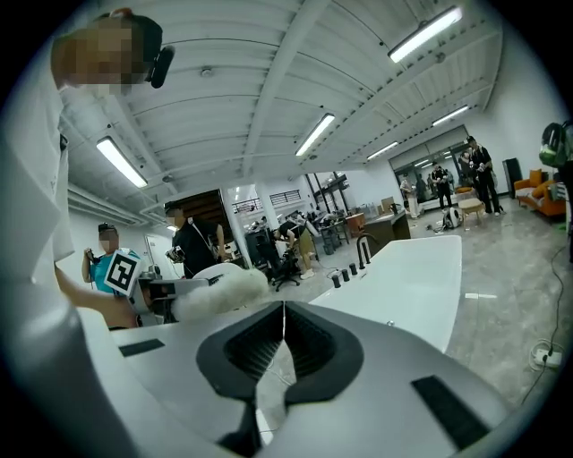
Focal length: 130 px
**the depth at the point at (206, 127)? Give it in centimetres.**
Approximately 144.9 centimetres.

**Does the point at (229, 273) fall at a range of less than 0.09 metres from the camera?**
No

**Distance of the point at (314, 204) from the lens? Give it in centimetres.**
The point at (314, 204) sits about 454.3 centimetres away.

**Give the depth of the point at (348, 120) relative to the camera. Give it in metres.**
The point at (348, 120) sits about 2.086 metres away.

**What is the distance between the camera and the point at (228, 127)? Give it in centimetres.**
163.2 centimetres.

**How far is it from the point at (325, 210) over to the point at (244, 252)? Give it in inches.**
Somewhere around 117.1 inches.

